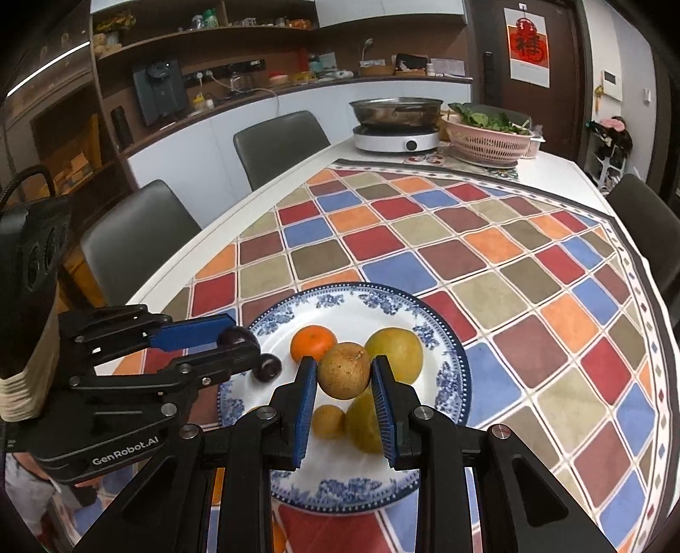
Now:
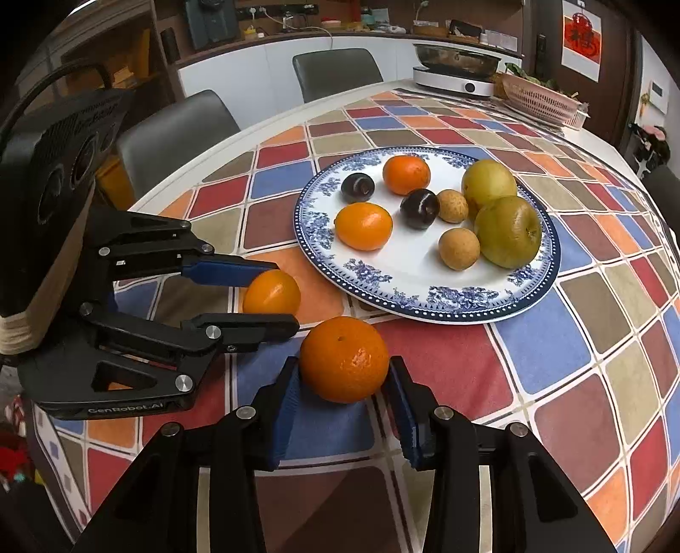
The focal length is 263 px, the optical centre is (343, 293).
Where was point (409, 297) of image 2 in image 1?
[302, 493]
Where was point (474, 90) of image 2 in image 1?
[416, 147]
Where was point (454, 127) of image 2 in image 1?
[387, 220]
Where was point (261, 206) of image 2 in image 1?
hidden
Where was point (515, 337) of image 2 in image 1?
[400, 510]
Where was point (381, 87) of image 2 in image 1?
[320, 161]
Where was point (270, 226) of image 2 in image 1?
[203, 403]
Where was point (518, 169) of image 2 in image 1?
[452, 274]
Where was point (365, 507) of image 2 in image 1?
out of view
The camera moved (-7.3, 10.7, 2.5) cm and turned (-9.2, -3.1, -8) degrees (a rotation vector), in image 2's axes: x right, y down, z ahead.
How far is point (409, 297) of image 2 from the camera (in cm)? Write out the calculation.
Match in image 1: (302, 493)
Lens distortion: too large to triangulate
Depth by eye ≈ 13.9 cm
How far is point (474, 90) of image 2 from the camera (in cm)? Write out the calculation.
Match in image 1: (416, 147)
Lens distortion: too large to triangulate
Depth by eye ≈ 45.6 cm
